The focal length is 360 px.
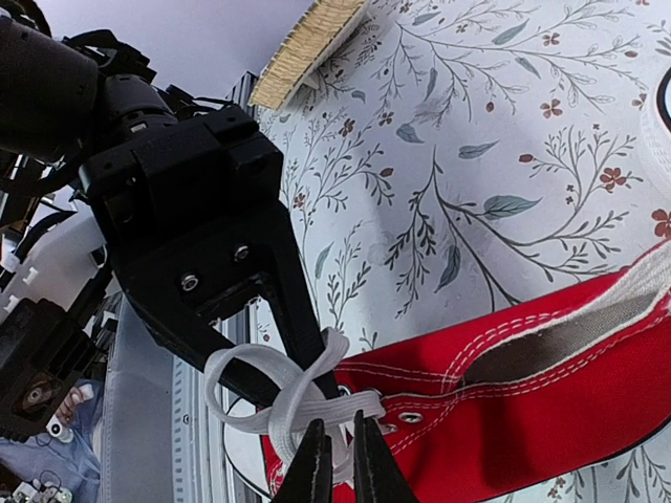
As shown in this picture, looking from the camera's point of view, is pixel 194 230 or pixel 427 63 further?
pixel 427 63

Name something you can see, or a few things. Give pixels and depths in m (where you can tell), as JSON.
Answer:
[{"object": "red shoe", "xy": [524, 389], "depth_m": 0.100}, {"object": "looped white lace", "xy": [275, 391]}, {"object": "woven straw mat", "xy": [311, 40], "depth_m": 0.423}]

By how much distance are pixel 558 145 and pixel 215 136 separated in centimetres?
16.4

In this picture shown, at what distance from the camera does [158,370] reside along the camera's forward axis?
1.350ft

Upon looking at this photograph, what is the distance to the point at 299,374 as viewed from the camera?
0.347 feet

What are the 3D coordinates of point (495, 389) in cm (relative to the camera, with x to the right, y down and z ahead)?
(5.5, 4.9, 11.0)

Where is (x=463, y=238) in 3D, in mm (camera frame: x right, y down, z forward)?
(67, -6, 182)

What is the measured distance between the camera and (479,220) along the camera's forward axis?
17.9 centimetres

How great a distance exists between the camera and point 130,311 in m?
0.630

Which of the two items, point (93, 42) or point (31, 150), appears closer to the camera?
point (31, 150)

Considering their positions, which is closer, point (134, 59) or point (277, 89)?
point (134, 59)

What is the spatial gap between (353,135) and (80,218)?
0.227 metres

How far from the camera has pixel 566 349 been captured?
8.6cm

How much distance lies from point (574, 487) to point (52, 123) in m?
0.263

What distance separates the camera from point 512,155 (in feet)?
0.580

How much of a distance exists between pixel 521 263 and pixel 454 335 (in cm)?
7.6

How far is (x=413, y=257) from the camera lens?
20.2 centimetres

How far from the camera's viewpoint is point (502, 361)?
98mm
